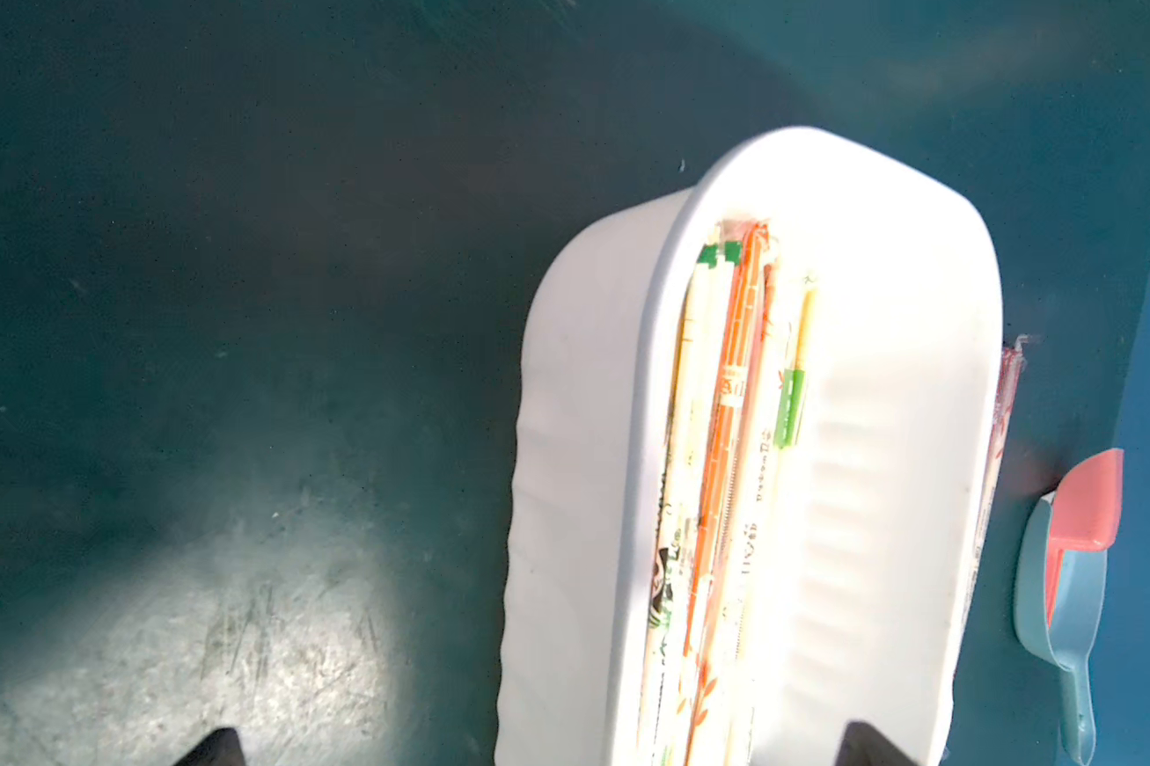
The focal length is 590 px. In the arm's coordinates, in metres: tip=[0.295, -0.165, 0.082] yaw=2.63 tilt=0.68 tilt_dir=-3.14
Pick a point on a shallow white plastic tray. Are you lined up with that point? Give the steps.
Shallow white plastic tray: pixel (872, 565)
Where the gripper would land if it went straight down: (391, 554)
Error right in the picture ≈ 0.168 m
Error up in the picture ≈ -0.034 m
Picture right, in the arm's axes = (cos(yaw), sin(yaw)) = (cos(2.63), sin(2.63)) = (-0.872, 0.490)
Picture up, in the arm's axes = (-sin(yaw), cos(yaw)) = (-0.490, -0.872)
Move = error right × picture right + error up × picture up = 0.168 × (-0.872, 0.490) + (-0.034) × (-0.490, -0.872) = (-0.130, 0.112) m
Target = tip + move = (0.295, -0.165) + (-0.130, 0.112) = (0.165, -0.053) m
Length of the move = √((-0.130)² + 0.112²) = 0.172 m
Lined up (within 0.02 m)? 0.172 ≥ 0.02, so no
